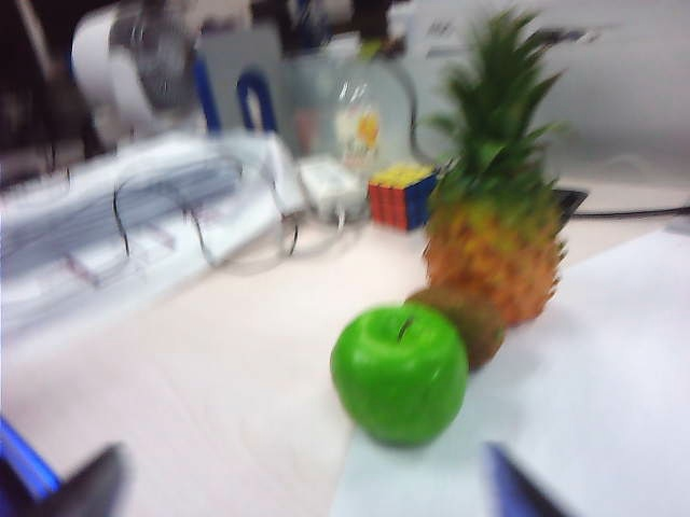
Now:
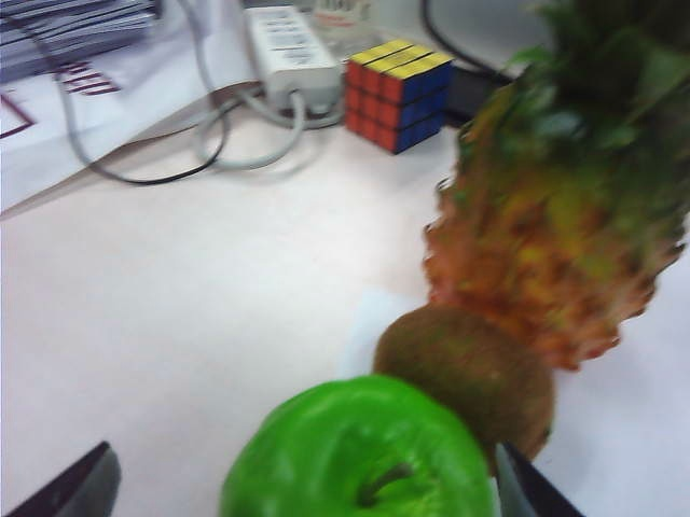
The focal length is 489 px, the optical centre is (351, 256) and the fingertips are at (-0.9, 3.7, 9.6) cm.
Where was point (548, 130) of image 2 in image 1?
[460, 187]
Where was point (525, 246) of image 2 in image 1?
[466, 242]
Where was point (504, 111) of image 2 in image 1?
[442, 183]
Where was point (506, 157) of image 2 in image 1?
[446, 204]
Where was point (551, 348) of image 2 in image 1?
[502, 302]
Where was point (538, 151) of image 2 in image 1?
[458, 197]
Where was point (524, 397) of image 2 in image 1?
[478, 312]
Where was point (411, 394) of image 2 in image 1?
[415, 305]
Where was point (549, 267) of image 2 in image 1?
[481, 250]
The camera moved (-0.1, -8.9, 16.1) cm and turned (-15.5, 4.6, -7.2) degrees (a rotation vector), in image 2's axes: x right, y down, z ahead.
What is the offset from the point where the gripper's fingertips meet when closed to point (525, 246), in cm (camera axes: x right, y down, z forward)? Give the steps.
In image 1: (466, 242)
Lens distortion: small
Corrected for the turn = (466, 242) rotated by (15.5, -4.6, 7.2) degrees = (438, 120)
Parallax in y = 120 - 246 = -126 px
Pixels from centre = 120 - 256 = -136 px
Depth = (focal length · move down - pixels from centre · move ahead) / parallax = (489 · (-8.9) - (-136) · 16.1) / (-126) = (-4352.1 - (-2189.6)) / (-126) = -2162.5 / (-126) = 17.2 cm
Right of the camera = (x - centre x) · depth / focal length = (525 - 351) · 17.2 / 489 = 6.1 cm
Down from the camera = (y - centre y) · depth / focal length = (246 - 256) · 17.2 / 489 = -0.4 cm
From the fingertips = (right, down, depth) - fingertips = (6.1, -0.4, 17.2) - (-0.9, 3.7, 9.6) = (7.0, -4.1, 7.6) cm
Between the fingers? no
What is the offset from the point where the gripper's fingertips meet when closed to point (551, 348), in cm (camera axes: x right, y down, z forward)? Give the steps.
In image 1: (502, 302)
Lens distortion: small
Corrected for the turn = (502, 302) rotated by (15.5, -4.6, 7.2) degrees = (462, 185)
Parallax in y = 185 - 348 = -163 px
Pixels from centre = 185 - 256 = -71 px
Depth = (focal length · move down - pixels from centre · move ahead) / parallax = (489 · (-8.9) - (-71) · 16.1) / (-163) = (-4352.1 - (-1143.1)) / (-163) = -3209 / (-163) = 19.7 cm
Right of the camera = (x - centre x) · depth / focal length = (551 - 351) · 19.7 / 489 = 8.1 cm
Down from the camera = (y - centre y) · depth / focal length = (348 - 256) · 19.7 / 489 = 3.7 cm
From the fingertips = (right, down, depth) - fingertips = (8.1, 3.7, 19.7) - (-0.9, 3.7, 9.6) = (9.0, 0.0, 10.1) cm
Between the fingers? no
